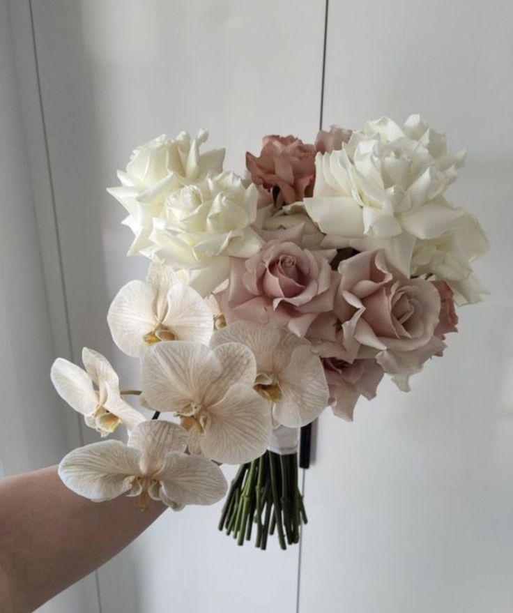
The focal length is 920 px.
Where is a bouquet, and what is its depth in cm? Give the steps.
Pixel: (268, 310)
Opposite edges: (93, 498), (431, 129)
Apparent span = √((431 − 93)² + (498 − 129)²) = 500 px
Actual span ≈ 32.1 cm
Depth = focal length × actual span / apparent span = 920 × 32.1 / 500 = 59.1 cm
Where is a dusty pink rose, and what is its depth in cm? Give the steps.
Pixel: (389, 314)
Opposite edges: (351, 257), (421, 366)
Apparent span = √((421 − 351)² + (366 − 257)²) = 130 px
Actual span ≈ 8.2 cm
Depth = focal length × actual span / apparent span = 920 × 8.2 / 130 = 58.0 cm
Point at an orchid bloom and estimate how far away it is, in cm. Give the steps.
Pixel: (143, 469)
Opposite edges: (60, 465), (223, 475)
Apparent span = √((223 − 60)² + (475 − 465)²) = 163 px
Actual span ≈ 9.8 cm
Depth = focal length × actual span / apparent span = 920 × 9.8 / 163 = 55.3 cm
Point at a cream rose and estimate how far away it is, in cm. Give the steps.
Pixel: (160, 178)
Opposite edges: (124, 222), (205, 130)
Apparent span = √((205 − 124)² + (222 − 130)²) = 123 px
Actual span ≈ 8.3 cm
Depth = focal length × actual span / apparent span = 920 × 8.3 / 123 = 62.1 cm
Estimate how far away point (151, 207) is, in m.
0.612
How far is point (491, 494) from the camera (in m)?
0.860
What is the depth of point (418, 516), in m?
0.910
